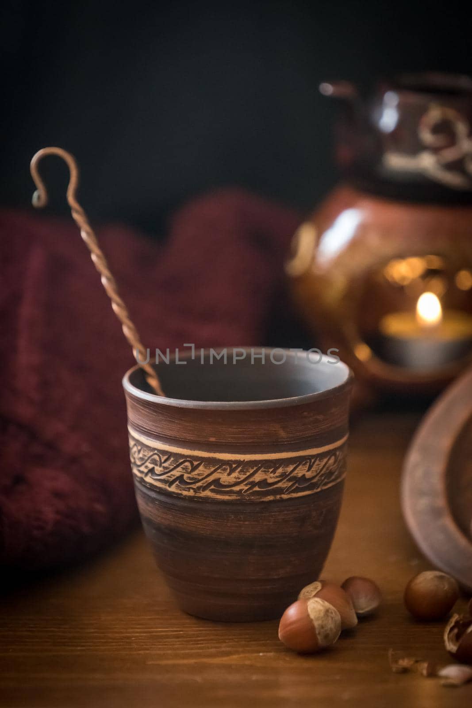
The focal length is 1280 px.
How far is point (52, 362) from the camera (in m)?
0.59
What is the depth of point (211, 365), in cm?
50.2
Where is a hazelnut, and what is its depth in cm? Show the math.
Pixel: (309, 625)
Opposite edges: (279, 633), (340, 617)
Size in the image = √((340 - 279)² + (633 - 617)²) = 63 px
Actual size ≈ 2.2 cm
Depth = focal length · actual size / size in the image = 1280 · 2.2 / 63 = 44.7 cm
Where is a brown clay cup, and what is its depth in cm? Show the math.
Pixel: (240, 474)
Opposite edges: (229, 619), (248, 349)
Size in the image = √((248 - 229)² + (619 - 349)²) = 271 px
Actual size ≈ 9.5 cm
Depth = focal length · actual size / size in the image = 1280 · 9.5 / 271 = 44.9 cm
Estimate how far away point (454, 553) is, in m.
0.49
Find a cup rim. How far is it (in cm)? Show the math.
Pixel: (238, 404)
Opposite edges: (126, 389), (351, 383)
Size in the image = √((351 - 126)² + (389 - 383)²) = 225 px
Actual size ≈ 7.7 cm
Depth = focal length · actual size / size in the image = 1280 · 7.7 / 225 = 43.8 cm
